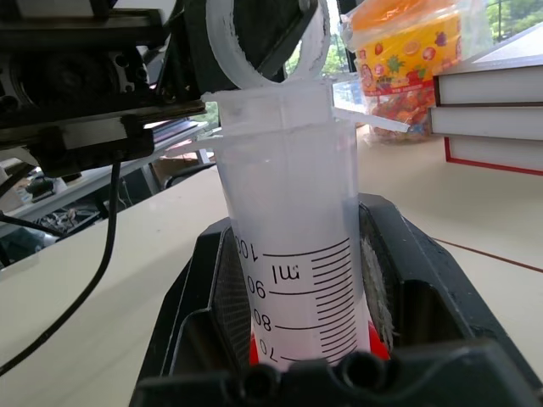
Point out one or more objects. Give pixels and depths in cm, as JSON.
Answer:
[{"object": "syringe", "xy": [288, 255], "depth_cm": 8.1}]

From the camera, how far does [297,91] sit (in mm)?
72

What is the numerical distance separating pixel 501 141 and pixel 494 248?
13.7 cm

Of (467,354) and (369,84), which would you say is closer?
(467,354)

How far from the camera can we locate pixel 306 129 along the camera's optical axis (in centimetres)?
7.3

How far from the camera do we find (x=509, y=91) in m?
0.312

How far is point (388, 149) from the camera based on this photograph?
49.3 cm

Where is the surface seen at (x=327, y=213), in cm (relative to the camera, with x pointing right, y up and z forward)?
(1.4, -0.2, 7.9)

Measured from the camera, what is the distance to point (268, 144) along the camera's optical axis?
7.4 cm

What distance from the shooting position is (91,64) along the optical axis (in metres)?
0.126

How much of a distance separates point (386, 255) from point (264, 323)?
0.130 feet

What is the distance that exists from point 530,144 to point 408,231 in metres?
0.334

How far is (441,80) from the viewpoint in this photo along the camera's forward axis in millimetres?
365

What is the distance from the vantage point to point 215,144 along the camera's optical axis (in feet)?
0.255

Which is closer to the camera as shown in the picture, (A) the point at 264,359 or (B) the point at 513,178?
(A) the point at 264,359

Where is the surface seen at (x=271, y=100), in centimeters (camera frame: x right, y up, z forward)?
(0.1, 2.2, 7.3)
